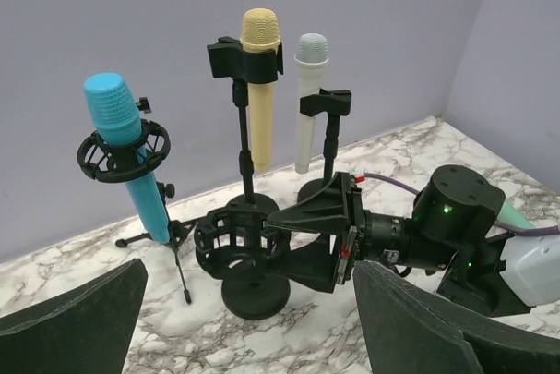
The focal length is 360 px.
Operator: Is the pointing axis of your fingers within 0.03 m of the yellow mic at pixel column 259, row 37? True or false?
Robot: false
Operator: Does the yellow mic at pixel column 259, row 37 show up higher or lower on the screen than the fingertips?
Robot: The yellow mic at pixel column 259, row 37 is higher in the 2D image.
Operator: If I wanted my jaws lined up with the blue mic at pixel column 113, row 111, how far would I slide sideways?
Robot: 0.139 m to the left.
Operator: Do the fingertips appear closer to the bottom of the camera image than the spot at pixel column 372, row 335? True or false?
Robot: False.
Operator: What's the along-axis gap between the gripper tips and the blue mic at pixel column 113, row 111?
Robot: The blue mic at pixel column 113, row 111: 0.220 m.
